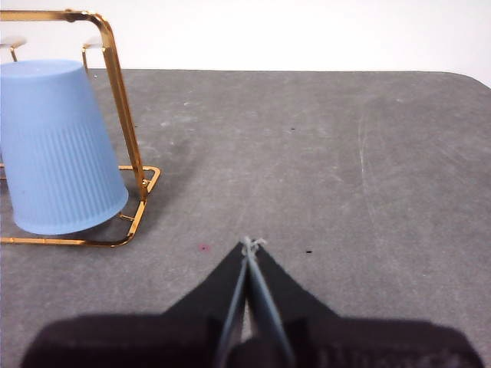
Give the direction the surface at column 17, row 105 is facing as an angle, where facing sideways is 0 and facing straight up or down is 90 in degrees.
Approx. 12°
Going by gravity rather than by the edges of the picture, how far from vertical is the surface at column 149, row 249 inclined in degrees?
Approx. 90°
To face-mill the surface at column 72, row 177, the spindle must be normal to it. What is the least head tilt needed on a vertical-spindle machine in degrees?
Approx. 79°
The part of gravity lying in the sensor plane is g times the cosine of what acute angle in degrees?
Approx. 35°
